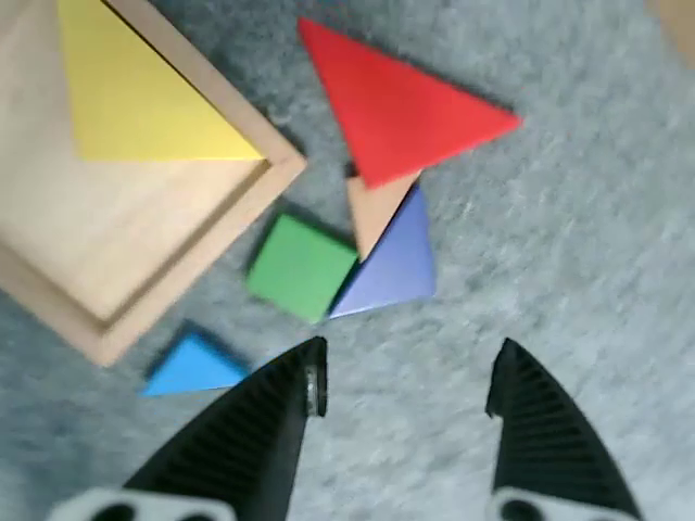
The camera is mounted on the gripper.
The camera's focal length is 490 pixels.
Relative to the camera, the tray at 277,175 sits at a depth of 7.6 inches.
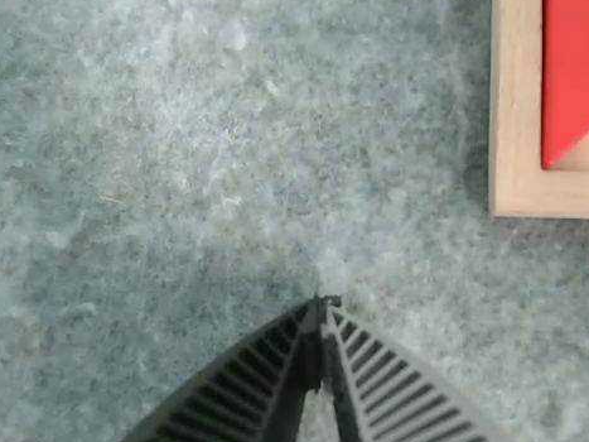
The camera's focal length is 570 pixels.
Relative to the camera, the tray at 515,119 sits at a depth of 4.9 inches.
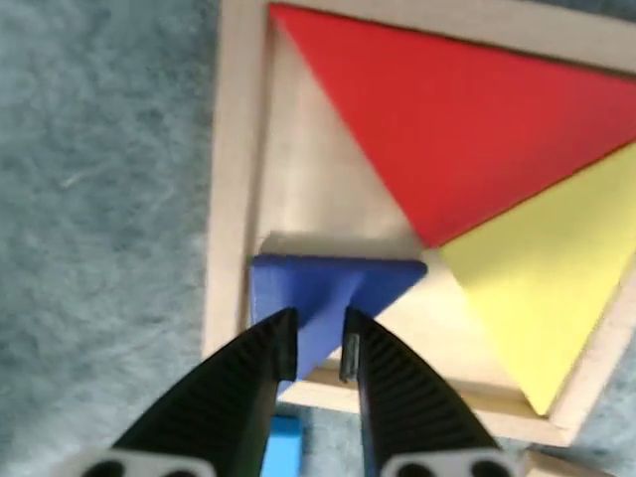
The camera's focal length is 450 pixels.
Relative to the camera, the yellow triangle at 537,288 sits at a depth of 4.8 inches.
